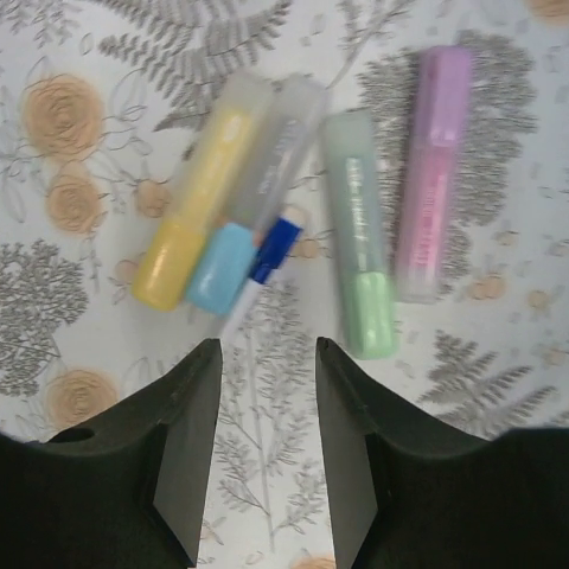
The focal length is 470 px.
Input: Which side of the pink highlighter @ <443, 65> would you tap to send it away from the middle of the picture, right or left?
Output: left
Input: If the image is cropped to the columns between its left edge and the pink highlighter @ <443, 65>'s center, is the frosted green highlighter @ <349, 136>'s center inside the crop?
Output: yes
Input: From the viewpoint of someone looking back toward the camera, is the orange-capped highlighter @ <230, 130> right of the frosted green highlighter @ <349, 136>?
Output: yes
